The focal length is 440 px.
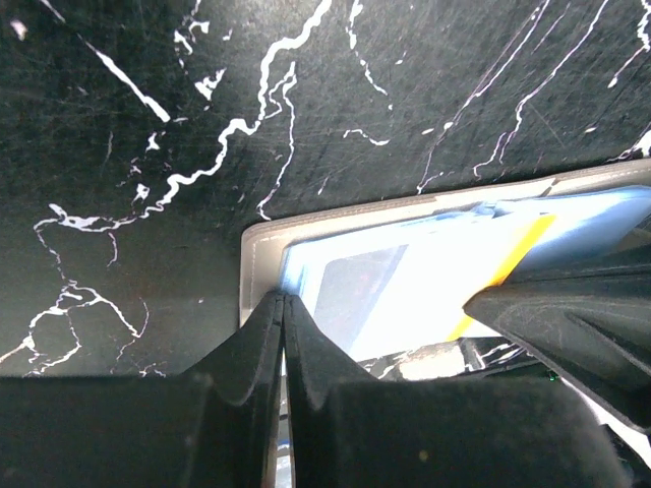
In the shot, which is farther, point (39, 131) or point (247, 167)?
point (247, 167)

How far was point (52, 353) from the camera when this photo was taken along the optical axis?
5.21 inches

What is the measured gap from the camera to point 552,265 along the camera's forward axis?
18.8 cm

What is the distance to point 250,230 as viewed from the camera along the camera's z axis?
0.116 m

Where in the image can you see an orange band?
(517, 252)

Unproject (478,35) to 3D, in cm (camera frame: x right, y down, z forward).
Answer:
(3.1, -4.2, 9.2)

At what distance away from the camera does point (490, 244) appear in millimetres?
161

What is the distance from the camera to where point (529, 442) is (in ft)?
0.103

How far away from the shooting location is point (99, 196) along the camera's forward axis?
3.51 inches

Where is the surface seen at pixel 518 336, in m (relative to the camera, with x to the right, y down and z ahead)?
(0.080, 0.038, 0.189)

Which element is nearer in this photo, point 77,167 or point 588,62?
point 77,167

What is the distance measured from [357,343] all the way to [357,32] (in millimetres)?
137

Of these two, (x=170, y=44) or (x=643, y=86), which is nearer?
(x=170, y=44)

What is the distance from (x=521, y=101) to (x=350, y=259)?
0.063 metres

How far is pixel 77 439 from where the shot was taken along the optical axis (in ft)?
0.094

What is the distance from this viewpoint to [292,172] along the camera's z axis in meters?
0.105

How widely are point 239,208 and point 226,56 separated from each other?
0.042 m

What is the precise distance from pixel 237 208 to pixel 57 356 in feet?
0.274
